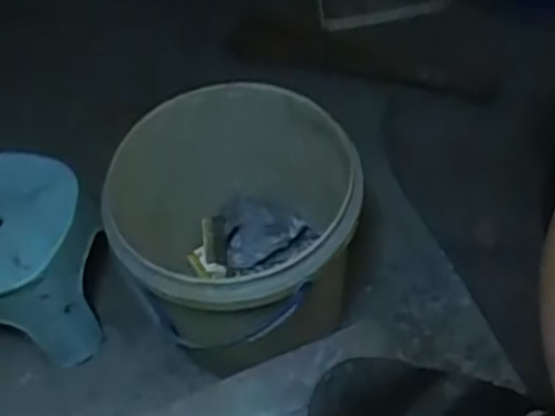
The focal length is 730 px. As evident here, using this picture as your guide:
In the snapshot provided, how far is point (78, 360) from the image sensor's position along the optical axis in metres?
0.983

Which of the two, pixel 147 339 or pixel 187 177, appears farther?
pixel 147 339

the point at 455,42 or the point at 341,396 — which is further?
the point at 455,42

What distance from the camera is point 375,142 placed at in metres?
0.971

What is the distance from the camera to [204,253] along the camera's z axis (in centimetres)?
98.8

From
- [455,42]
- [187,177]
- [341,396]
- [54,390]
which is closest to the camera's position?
[341,396]

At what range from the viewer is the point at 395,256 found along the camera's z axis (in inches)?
39.76

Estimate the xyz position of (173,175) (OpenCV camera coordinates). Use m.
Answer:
(-0.123, -0.039, 0.870)

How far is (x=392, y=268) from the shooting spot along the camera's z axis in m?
1.005

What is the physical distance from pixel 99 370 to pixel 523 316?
1.872ft

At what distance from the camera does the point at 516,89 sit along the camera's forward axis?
118.5cm

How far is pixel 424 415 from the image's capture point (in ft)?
1.940

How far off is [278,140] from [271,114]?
3.1 centimetres

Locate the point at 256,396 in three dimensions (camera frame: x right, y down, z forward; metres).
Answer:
(-0.019, 0.171, 0.664)

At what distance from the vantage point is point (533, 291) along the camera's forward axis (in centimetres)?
99.7

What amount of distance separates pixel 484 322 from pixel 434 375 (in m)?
0.364

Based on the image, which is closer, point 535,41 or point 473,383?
point 473,383

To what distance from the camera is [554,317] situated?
28.4cm

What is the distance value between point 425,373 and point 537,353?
0.373 m

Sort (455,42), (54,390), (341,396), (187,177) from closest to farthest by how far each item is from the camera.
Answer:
(341,396), (187,177), (54,390), (455,42)

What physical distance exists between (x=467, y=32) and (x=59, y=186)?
701mm

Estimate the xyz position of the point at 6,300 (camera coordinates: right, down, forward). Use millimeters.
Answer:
(-316, 108, 862)

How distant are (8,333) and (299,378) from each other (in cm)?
45.4
